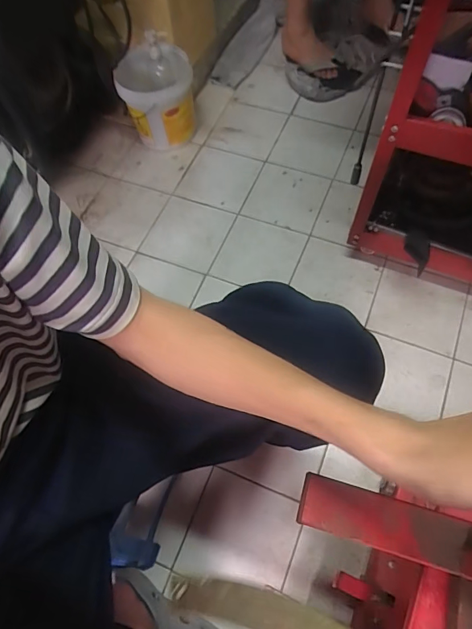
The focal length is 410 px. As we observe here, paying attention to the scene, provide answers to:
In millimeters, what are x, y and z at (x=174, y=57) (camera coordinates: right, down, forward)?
(-168, -705, 1143)

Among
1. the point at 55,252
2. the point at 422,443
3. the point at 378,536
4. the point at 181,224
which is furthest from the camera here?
the point at 181,224

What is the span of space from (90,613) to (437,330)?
0.843 meters

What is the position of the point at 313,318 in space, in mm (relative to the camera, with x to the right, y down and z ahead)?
(68, 3, 360)

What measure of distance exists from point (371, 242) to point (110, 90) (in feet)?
2.716

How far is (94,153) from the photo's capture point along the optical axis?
1.351 m

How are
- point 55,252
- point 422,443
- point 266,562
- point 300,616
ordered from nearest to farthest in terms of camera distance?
point 300,616 → point 422,443 → point 55,252 → point 266,562

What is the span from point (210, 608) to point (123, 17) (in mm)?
1348

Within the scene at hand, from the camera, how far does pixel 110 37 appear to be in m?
1.243

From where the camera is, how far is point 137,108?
3.675 feet

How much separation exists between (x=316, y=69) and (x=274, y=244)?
65.4 centimetres

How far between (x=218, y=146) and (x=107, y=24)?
0.456 meters

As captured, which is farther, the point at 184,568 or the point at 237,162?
the point at 237,162

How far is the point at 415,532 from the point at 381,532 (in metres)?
0.025

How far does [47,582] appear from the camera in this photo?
422 millimetres

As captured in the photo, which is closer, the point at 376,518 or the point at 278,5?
the point at 376,518

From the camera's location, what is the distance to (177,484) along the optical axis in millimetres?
849

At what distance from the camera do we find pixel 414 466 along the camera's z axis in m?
0.204

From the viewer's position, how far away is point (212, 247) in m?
1.093

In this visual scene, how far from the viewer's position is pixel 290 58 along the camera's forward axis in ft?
4.607

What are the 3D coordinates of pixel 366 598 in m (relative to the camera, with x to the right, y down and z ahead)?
(0.210, 0.458, 0.655)

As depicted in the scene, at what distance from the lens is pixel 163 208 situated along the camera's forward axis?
3.848 ft
